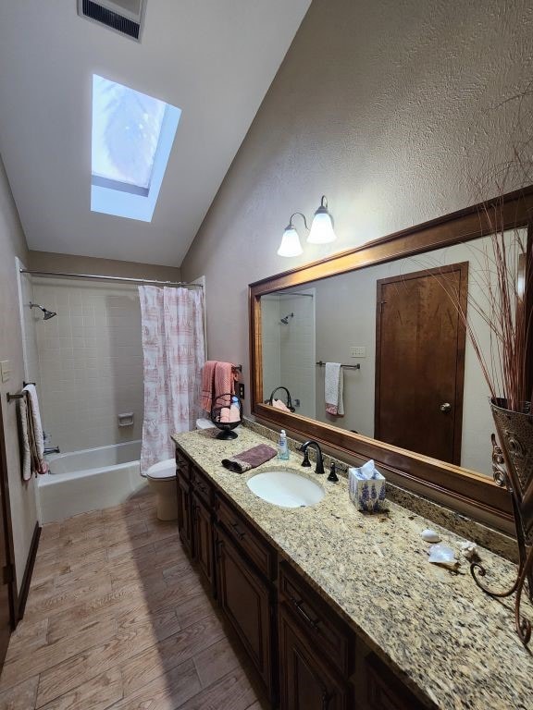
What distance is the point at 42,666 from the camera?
50.6 inches

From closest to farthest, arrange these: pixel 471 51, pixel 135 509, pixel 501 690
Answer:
pixel 501 690 < pixel 471 51 < pixel 135 509

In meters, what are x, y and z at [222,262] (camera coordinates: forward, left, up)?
(2.43, 0.37, 0.79)

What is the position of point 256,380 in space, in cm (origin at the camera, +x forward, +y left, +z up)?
(204, 7, -18)

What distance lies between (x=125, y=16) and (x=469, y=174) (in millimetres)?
1790

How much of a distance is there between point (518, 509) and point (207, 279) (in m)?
2.62

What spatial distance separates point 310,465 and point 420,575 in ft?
2.34

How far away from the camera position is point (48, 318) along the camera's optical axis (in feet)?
9.14

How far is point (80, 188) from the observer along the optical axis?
221 centimetres

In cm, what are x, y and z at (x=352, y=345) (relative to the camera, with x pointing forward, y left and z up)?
(137, -41, 5)

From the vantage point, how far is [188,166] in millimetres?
2180

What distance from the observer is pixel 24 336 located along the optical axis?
85.4 inches

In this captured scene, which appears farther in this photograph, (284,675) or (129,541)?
(129,541)

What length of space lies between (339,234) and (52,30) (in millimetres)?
1738

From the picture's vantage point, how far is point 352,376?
4.49 ft

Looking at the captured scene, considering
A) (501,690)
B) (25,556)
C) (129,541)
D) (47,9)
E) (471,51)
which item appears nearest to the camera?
(501,690)

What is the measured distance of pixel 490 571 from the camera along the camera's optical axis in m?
0.77

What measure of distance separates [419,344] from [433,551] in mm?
666

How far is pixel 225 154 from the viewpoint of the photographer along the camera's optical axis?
214 cm

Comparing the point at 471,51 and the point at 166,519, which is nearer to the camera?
the point at 471,51

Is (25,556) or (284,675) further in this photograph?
(25,556)

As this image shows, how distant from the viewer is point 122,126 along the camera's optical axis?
2086 mm

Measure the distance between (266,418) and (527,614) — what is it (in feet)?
4.71
